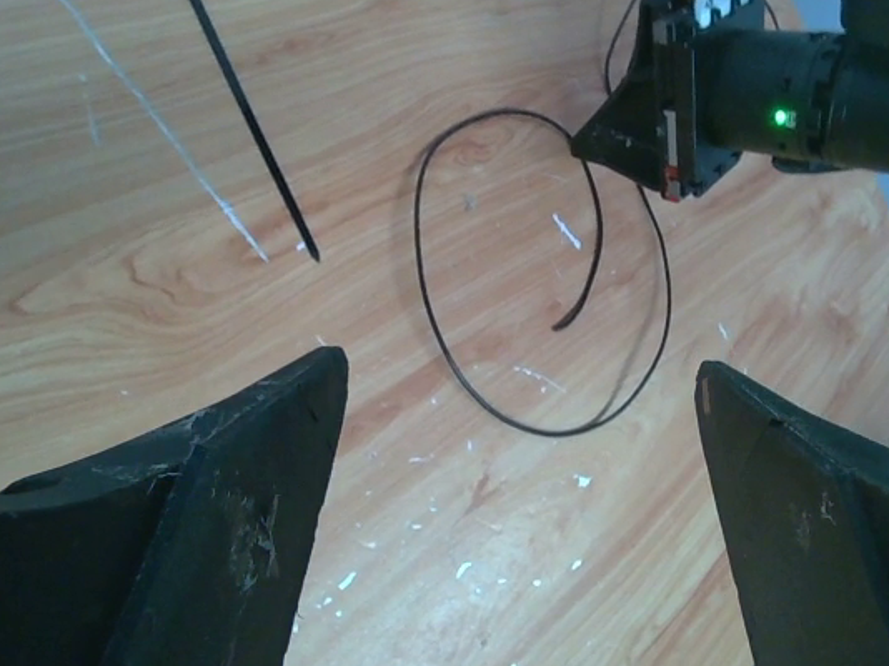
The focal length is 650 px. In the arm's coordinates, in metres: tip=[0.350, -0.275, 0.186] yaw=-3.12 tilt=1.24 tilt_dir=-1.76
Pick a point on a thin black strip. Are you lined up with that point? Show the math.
Thin black strip: pixel (208, 35)
Where the gripper would land if it went straight down: (324, 424)
Gap right in the picture ≈ -0.075 m
Gap up in the picture ≈ 0.171 m
Picture right, in the arm's axes = (cos(yaw), sin(yaw)) = (cos(-3.12), sin(-3.12)) = (-1.000, -0.022)
Picture up, in the arm's axes = (-sin(yaw), cos(yaw)) = (0.022, -1.000)
Move = gap right · picture right + gap up · picture up = -0.075 · (-1.000, -0.022) + 0.171 · (0.022, -1.000) = (0.079, -0.169) m
Target = tip + move = (0.350, -0.275) + (0.079, -0.169) = (0.429, -0.444) m
Length of the move = √(0.079² + (-0.169)²) = 0.187 m
Lined up (within 0.02 m)? 0.187 ≥ 0.02, so no
